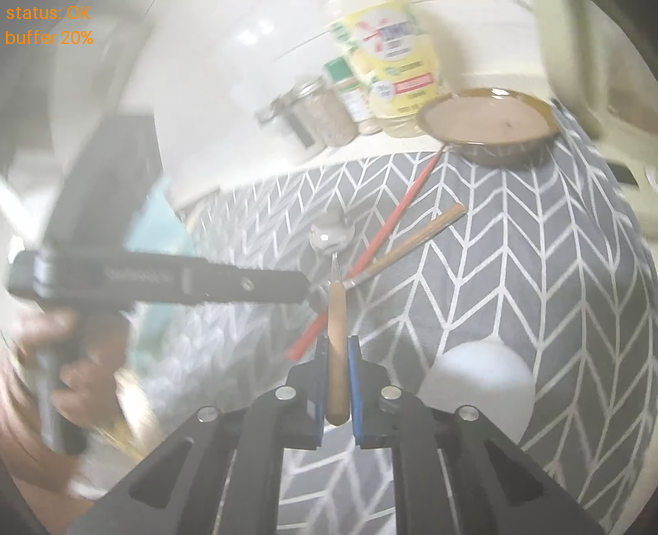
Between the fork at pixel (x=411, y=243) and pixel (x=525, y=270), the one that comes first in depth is pixel (x=525, y=270).
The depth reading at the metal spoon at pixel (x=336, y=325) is 5.0 inches.
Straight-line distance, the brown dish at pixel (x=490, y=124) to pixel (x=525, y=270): 6.7 inches.
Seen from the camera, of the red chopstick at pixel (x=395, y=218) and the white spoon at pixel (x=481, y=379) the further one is the red chopstick.
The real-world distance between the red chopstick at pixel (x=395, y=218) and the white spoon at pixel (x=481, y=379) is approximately 5.1 inches.
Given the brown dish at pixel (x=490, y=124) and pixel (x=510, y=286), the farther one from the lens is the brown dish at pixel (x=490, y=124).
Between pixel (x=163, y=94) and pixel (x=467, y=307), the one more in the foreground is pixel (x=467, y=307).
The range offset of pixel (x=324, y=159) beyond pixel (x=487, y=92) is 5.4 inches.
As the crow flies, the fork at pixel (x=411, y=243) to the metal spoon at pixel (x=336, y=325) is 3.3 inches.
